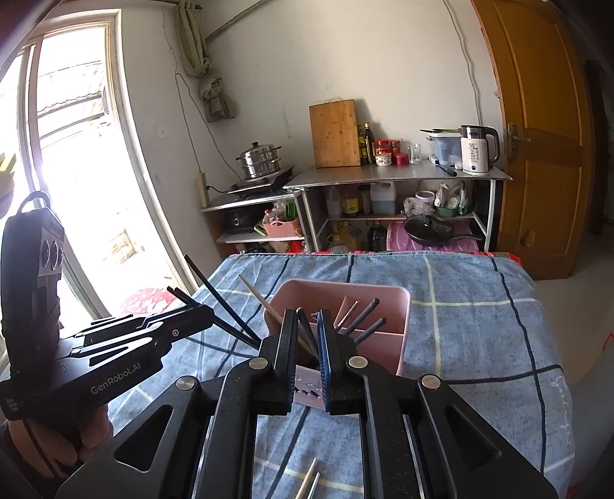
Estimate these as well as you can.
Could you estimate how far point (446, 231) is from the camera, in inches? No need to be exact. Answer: approx. 44 inches
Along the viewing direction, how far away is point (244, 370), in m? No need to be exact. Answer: approx. 0.07 metres
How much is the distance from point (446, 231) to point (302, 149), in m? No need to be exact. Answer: approx. 1.09 metres
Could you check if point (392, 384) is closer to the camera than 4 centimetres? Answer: no
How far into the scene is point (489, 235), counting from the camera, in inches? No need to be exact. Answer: approx. 38 inches
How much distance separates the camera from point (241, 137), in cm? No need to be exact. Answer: approx. 162 centimetres
